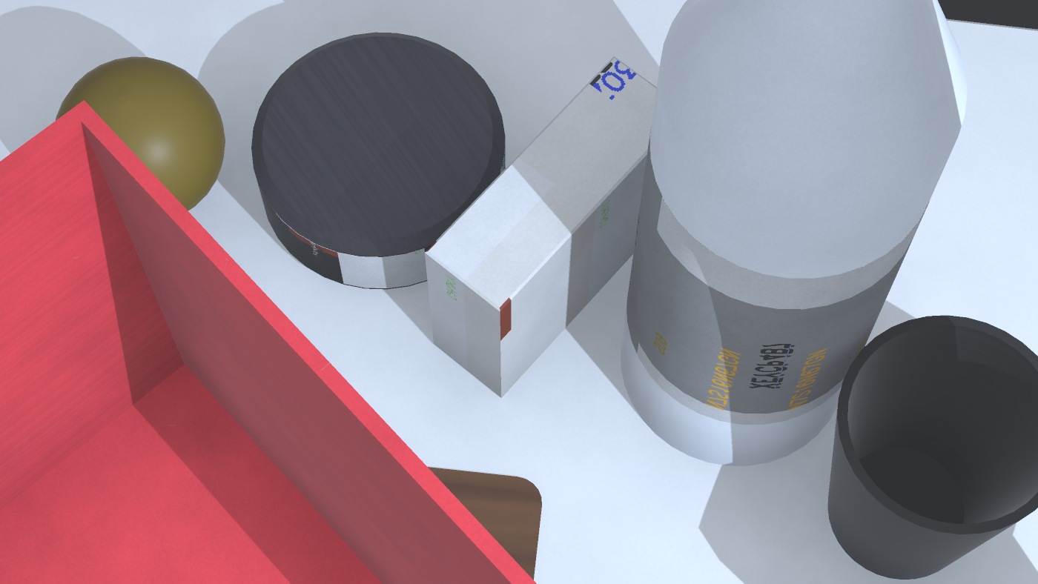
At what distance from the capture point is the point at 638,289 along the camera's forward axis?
565mm

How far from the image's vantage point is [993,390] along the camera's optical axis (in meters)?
0.575

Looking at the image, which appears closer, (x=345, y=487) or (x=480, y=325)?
(x=345, y=487)

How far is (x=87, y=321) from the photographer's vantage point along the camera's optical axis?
56.5 centimetres

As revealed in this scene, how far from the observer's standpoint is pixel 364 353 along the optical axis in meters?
0.642

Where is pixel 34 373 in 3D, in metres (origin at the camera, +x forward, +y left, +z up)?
(0.565, 0.143, -0.024)

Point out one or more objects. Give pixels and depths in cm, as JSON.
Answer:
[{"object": "can", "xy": [374, 155], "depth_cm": 63.3}]

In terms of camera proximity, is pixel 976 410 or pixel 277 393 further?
pixel 976 410

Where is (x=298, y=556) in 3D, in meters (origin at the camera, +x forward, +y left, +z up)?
(0.610, 0.071, -0.085)

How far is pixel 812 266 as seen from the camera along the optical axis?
1.584 ft

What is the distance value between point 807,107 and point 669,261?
0.094 m

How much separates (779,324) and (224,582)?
0.672 feet

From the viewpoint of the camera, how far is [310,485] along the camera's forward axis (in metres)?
0.589

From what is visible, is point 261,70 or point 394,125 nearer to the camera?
point 394,125

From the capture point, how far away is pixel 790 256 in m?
0.478

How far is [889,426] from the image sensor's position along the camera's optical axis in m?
0.611

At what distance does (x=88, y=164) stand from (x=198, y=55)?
194 millimetres

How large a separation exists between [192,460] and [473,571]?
0.186 metres
